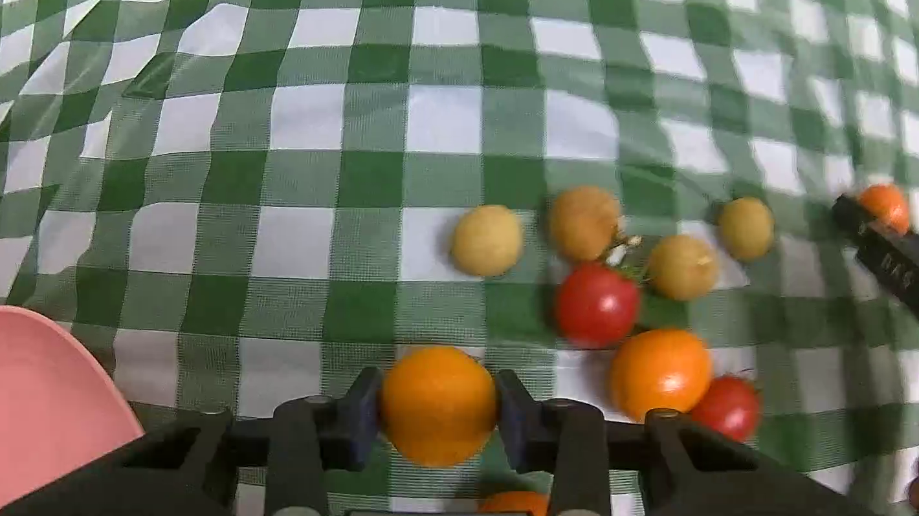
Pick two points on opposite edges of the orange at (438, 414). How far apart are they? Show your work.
Actual size ≈ 3.5 cm
Edge pixels: (438, 345), (438, 468)
Size in pixels = 468 − 345 = 123 px
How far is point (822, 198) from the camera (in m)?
0.204
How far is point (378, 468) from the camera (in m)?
0.161
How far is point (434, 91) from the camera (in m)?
0.207
